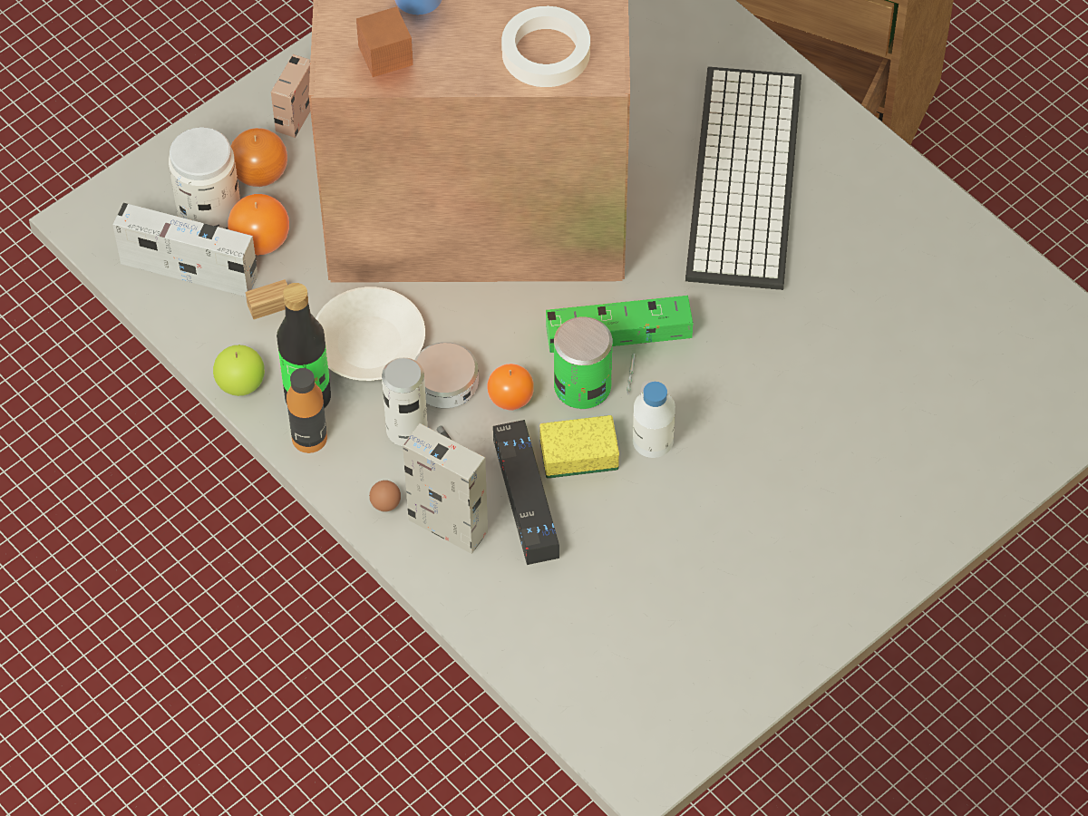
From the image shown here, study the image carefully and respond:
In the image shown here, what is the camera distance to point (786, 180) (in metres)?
4.212

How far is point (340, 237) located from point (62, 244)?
39.8 cm

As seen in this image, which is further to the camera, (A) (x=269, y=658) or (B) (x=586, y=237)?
(A) (x=269, y=658)

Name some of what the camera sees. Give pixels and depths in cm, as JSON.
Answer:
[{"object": "sponge", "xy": [578, 446], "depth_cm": 395.5}, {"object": "box", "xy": [185, 249], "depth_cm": 407.9}]

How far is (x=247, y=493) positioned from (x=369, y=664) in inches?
14.54

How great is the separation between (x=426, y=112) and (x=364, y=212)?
8.76 inches

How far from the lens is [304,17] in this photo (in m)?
5.538

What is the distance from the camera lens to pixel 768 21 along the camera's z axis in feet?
16.768

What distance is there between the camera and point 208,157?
13.426ft

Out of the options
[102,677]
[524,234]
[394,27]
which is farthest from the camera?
[102,677]

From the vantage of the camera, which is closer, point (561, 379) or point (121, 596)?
point (561, 379)

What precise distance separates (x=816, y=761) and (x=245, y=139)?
1.330 m

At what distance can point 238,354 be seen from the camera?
13.142 ft

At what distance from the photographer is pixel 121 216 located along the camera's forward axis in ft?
13.417

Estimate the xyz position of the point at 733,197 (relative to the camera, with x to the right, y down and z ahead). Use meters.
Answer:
(0.254, -0.282, 4.194)

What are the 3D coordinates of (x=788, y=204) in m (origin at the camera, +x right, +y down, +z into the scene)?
(0.327, -0.272, 4.191)

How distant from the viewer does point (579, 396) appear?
13.130 feet

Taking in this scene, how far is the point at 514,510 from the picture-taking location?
391.9 cm
